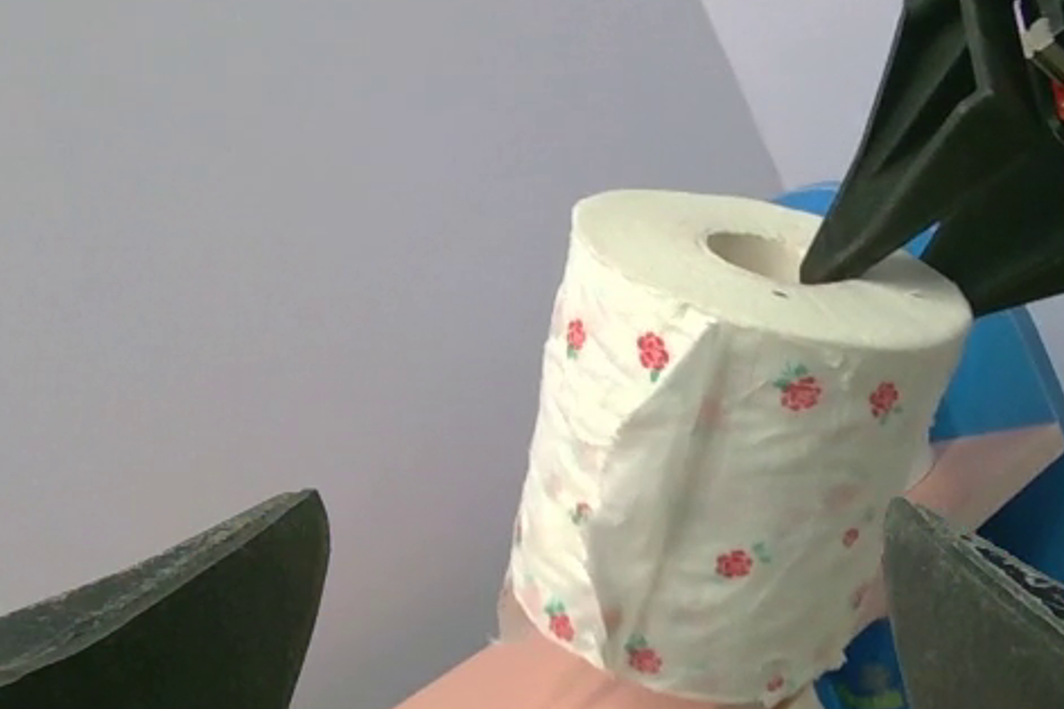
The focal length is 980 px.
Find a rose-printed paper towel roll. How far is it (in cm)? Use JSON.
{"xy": [744, 387], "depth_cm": 23.1}
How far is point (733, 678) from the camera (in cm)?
27.7
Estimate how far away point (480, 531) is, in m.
0.554
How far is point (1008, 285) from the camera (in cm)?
27.1
